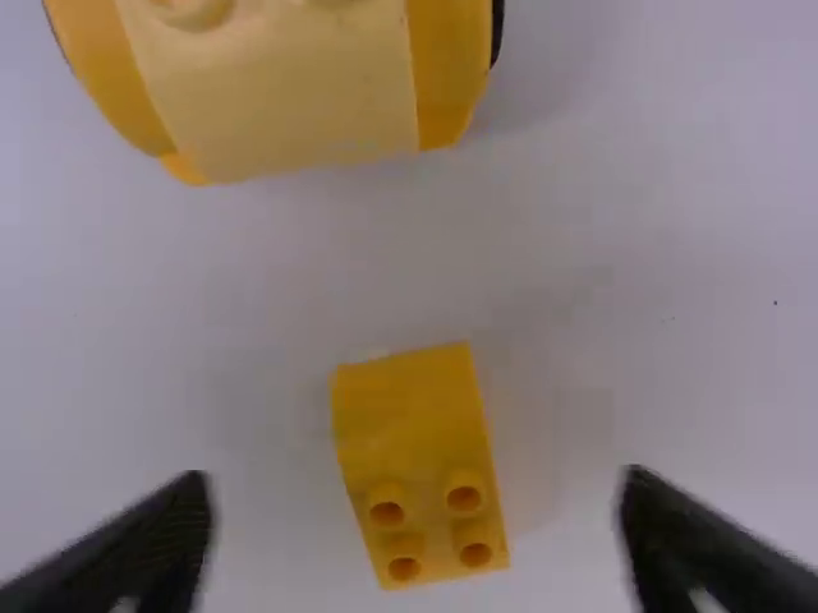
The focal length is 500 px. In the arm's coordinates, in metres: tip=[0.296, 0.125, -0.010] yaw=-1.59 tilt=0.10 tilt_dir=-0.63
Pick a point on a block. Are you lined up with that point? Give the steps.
Block: at (413, 450)
Where the gripper would land: (412, 481)
Error right in the image ≈ 0.001 m
Error up in the image ≈ 0.006 m
Image right, in the arm's axes = (cos(yaw), sin(yaw)) = (cos(-1.59), sin(-1.59)) = (-0.019, -1.000)
Image up, in the arm's axes = (-sin(yaw), cos(yaw)) = (1.000, -0.019)
Move = error right × image right + error up × image up = 0.001 × (-0.019, -1.000) + 0.006 × (1.000, -0.019) = (0.006, -0.001) m
Goal = tip + move = (0.296, 0.125) + (0.006, -0.001) = (0.302, 0.124) m
Length of the move = √(0.006² + (-0.001)²) = 0.006 m
Lined up (within 0.02 m)? 0.006 < 0.02, so yes
